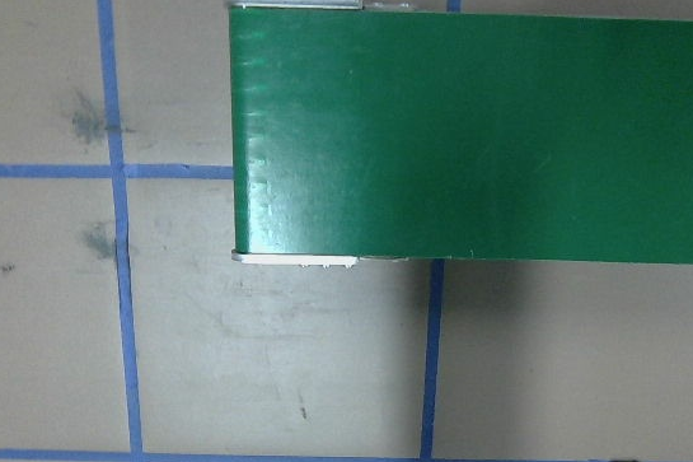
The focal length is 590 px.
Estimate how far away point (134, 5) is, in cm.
40.9
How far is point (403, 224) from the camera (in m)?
0.37
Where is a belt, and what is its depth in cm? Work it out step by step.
Position in the image: (501, 135)
Edge pixels: (500, 258), (508, 15)
Size in pixels = √((508 − 500)² + (258 − 15)²) = 243 px
Physical size ≈ 14.6 cm
Depth = focal length × physical size ÷ size in pixels = 590 × 14.6 ÷ 243 = 35.4 cm
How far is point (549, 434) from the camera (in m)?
0.49
